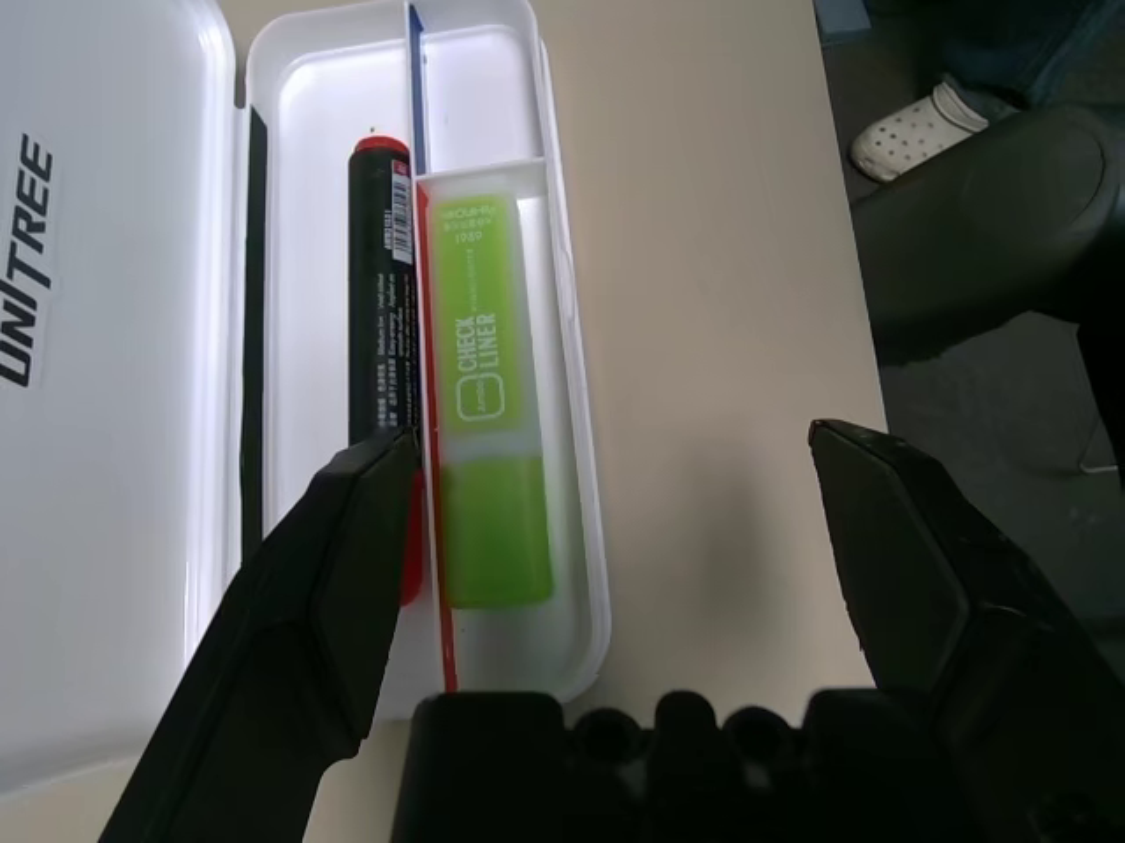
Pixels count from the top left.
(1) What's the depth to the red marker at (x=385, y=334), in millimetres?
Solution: roughly 171 millimetres
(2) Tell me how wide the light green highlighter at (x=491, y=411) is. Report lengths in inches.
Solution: roughly 0.9 inches
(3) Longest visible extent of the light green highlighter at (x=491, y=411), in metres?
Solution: roughly 0.104 metres
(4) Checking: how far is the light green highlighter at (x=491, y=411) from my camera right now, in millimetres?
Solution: roughly 166 millimetres
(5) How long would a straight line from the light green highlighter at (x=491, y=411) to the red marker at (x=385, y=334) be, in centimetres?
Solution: roughly 3.3 centimetres
